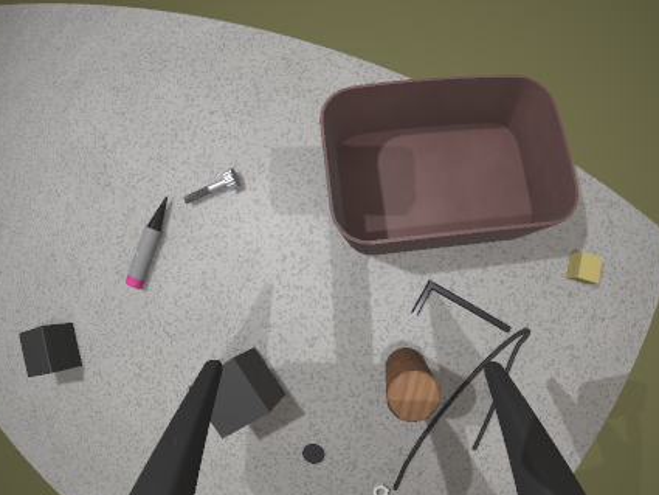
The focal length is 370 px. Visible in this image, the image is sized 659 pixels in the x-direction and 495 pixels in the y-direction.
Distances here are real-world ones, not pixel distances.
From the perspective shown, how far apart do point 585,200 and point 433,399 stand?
0.768 feet

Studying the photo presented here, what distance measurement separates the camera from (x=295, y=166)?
0.321 metres

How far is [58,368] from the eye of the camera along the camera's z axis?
29.7 centimetres

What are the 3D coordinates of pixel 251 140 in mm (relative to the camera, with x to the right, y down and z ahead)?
(-72, -101, 330)

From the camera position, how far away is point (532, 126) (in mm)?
255

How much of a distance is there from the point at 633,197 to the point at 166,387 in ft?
4.743

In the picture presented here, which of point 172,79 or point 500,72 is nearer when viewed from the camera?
point 172,79

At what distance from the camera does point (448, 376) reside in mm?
285

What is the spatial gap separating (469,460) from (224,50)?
0.472 meters

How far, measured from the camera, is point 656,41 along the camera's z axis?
3.320 ft

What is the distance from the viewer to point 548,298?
27.9 cm

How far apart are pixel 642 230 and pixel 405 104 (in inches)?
10.39

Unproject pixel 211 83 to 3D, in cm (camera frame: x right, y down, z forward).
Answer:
(-12.1, -17.2, 34.4)

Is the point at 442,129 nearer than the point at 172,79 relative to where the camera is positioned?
Yes

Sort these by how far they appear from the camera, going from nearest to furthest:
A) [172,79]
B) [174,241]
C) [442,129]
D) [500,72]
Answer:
[442,129]
[174,241]
[172,79]
[500,72]

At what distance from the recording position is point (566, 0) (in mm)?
1088

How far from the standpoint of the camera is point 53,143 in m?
0.374
